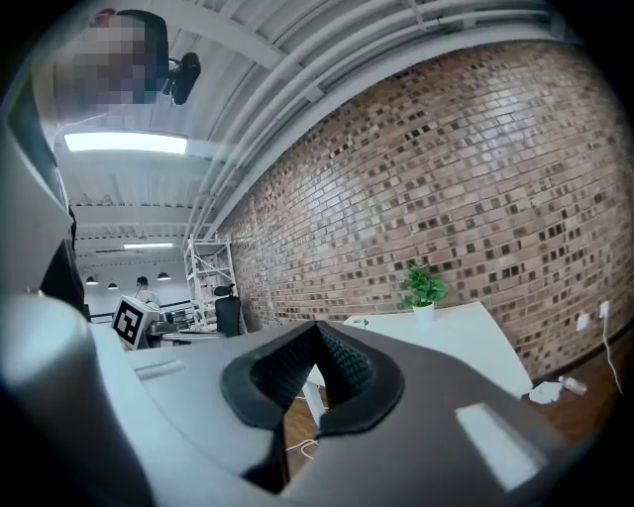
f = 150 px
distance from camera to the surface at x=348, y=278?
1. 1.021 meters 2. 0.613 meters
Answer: 1. 1.021 meters
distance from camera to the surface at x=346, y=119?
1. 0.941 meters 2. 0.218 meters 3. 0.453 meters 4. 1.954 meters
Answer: 1. 0.941 meters
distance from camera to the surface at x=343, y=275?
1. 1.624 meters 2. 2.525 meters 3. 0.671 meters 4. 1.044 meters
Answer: 4. 1.044 meters
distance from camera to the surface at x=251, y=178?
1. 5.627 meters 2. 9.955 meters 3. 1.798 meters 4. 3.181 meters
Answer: 3. 1.798 meters
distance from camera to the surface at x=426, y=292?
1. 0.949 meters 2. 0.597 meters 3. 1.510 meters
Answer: 2. 0.597 meters
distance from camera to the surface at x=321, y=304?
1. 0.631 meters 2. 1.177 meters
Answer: 2. 1.177 meters
